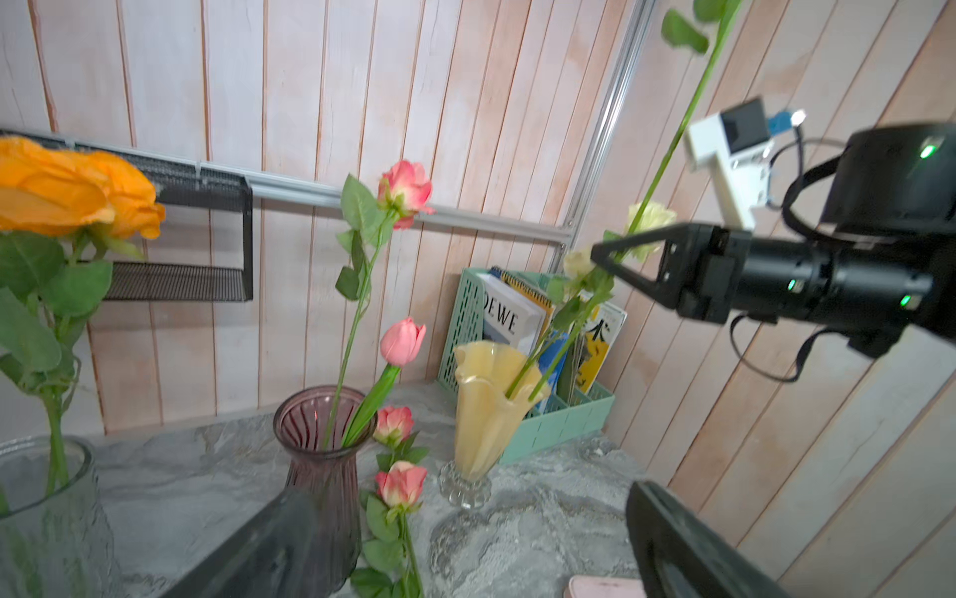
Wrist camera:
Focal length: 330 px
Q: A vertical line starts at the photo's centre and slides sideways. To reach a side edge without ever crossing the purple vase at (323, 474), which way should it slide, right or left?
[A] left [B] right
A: B
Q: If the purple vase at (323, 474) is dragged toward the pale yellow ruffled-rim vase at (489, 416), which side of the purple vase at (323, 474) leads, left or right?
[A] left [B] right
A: B
